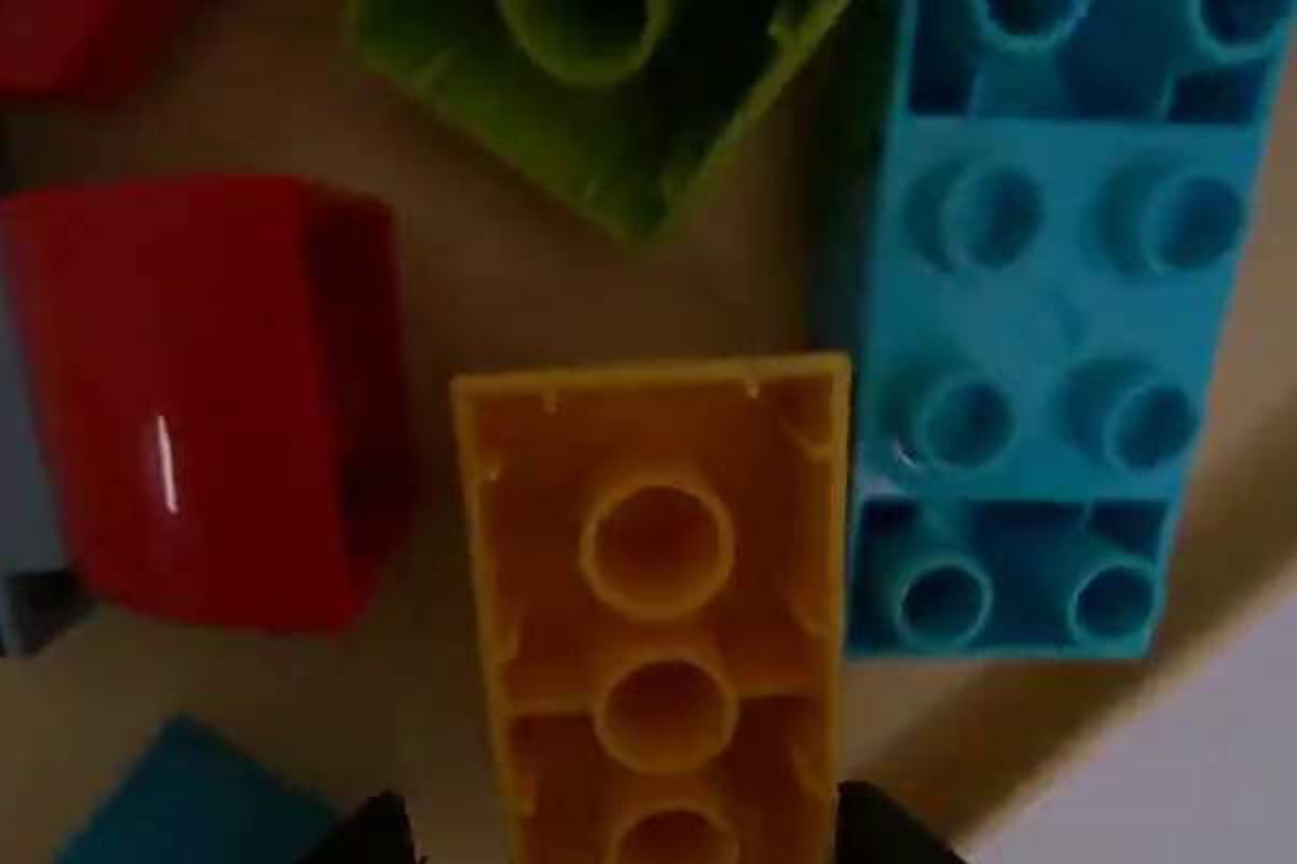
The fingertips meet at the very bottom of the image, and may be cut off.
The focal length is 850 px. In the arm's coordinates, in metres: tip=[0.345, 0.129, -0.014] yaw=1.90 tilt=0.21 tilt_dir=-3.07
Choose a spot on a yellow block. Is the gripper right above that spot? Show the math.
Yellow block: pixel (654, 507)
Going straight down, the gripper lands at: (627, 834)
Gap right in the picture ≈ 0.002 m
Gap up in the picture ≈ 0.042 m
Picture right, in the arm's axes = (cos(yaw), sin(yaw)) = (cos(1.90), sin(1.90)) = (-0.323, 0.946)
Picture up, in the arm's axes = (-sin(yaw), cos(yaw)) = (-0.946, -0.323)
Move = gap right × picture right + gap up × picture up = 0.002 × (-0.323, 0.946) + 0.042 × (-0.946, -0.323) = (-0.040, -0.012) m
Target = tip + move = (0.345, 0.129) + (-0.040, -0.012) = (0.305, 0.117) m
Distance to move = √((-0.040)² + (-0.012)²) = 0.042 m
Lined up (within 0.02 m)? 0.042 ≥ 0.02, so no
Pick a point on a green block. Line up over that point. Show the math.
Green block: pixel (616, 102)
Going straight down, the gripper lands at: (627, 834)
Gap right in the picture ≈ -0.001 m
Gap up in the picture ≈ 0.075 m
Picture right, in the arm's axes = (cos(yaw), sin(yaw)) = (cos(1.90), sin(1.90)) = (-0.323, 0.946)
Picture up, in the arm's axes = (-sin(yaw), cos(yaw)) = (-0.946, -0.323)
Move = gap right × picture right + gap up × picture up = -0.001 × (-0.323, 0.946) + 0.075 × (-0.946, -0.323) = (-0.071, -0.025) m
Target = tip + move = (0.345, 0.129) + (-0.071, -0.025) = (0.274, 0.104) m
Distance to move = √((-0.071)² + (-0.025)²) = 0.075 m
Lined up before the move (within 0.02 m)? 0.075 ≥ 0.02, so no
